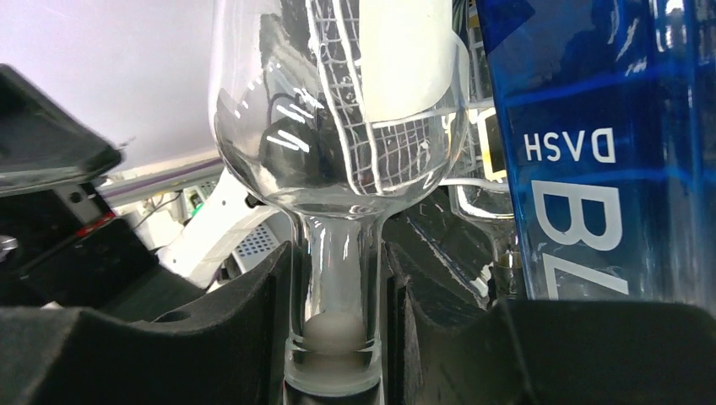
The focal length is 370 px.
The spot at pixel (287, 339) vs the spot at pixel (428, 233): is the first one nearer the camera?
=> yes
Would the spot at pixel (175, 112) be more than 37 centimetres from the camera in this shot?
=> yes
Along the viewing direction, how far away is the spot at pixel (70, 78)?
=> The camera is 49.4 centimetres from the spot at pixel (70, 78).
